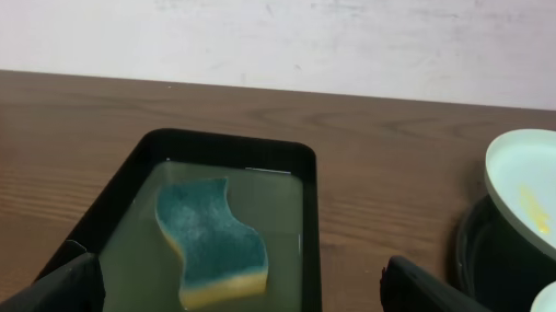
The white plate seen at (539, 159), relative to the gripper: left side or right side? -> Right
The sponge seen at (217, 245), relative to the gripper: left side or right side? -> Left
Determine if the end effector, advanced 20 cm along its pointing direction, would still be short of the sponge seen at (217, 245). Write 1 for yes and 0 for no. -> 0
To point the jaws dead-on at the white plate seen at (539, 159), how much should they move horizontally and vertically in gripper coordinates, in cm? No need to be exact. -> Right 32 cm, down 11 cm
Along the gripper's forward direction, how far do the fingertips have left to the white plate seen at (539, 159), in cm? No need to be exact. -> 27 cm
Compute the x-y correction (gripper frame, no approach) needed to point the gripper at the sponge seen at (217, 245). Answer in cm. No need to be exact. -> Left 2 cm, down 12 cm
